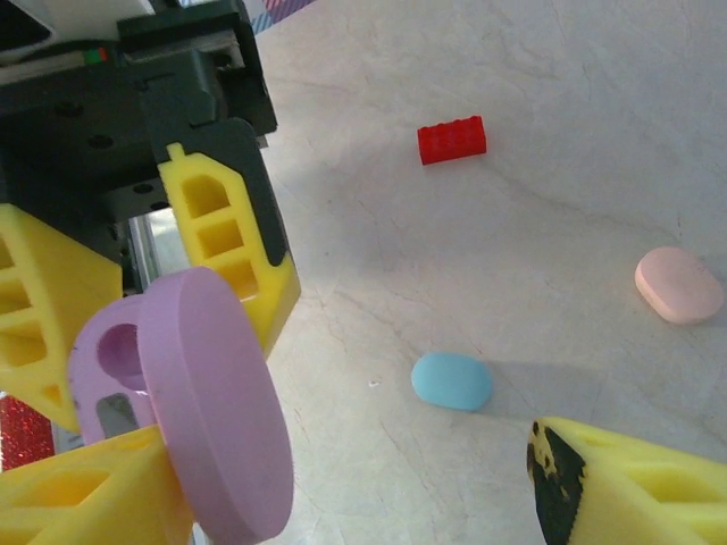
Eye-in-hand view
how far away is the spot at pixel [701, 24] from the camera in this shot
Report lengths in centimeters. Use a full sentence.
The distance between the lens and the spot at pixel [701, 24] is 43.1cm.
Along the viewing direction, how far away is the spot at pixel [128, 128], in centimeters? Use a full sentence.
In this image, the depth of the spot at pixel [128, 128] is roughly 12.9cm.
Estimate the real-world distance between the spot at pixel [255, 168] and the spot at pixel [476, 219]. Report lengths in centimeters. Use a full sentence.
The distance of the spot at pixel [255, 168] from the spot at pixel [476, 219] is about 32.8cm.
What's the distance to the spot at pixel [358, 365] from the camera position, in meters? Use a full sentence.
The z-distance from the camera to the spot at pixel [358, 365] is 0.386m.
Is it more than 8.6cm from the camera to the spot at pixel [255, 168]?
Yep
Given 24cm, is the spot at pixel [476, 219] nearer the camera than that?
Nope
